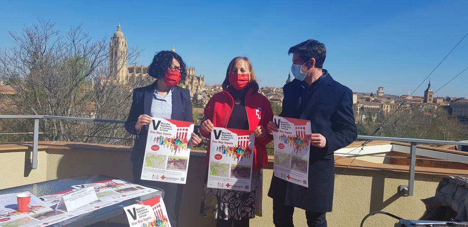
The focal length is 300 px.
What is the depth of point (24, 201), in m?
1.51
